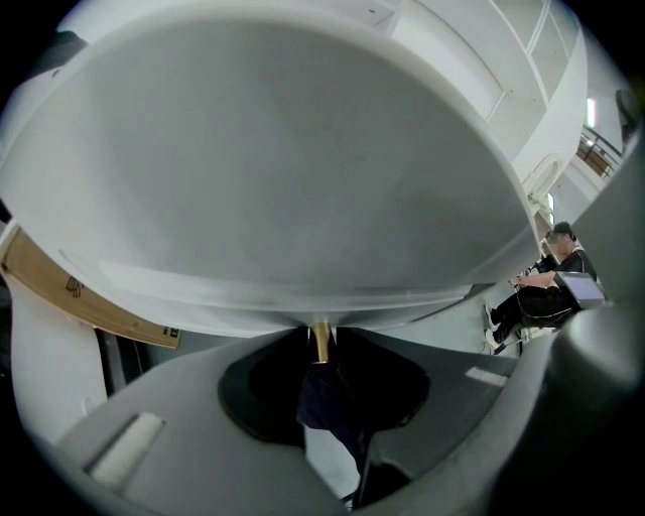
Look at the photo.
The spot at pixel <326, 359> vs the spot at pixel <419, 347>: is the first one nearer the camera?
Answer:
no
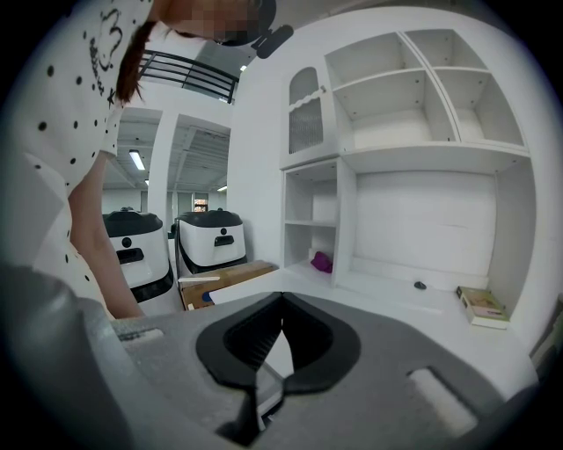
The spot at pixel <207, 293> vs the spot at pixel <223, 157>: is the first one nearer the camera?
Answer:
yes
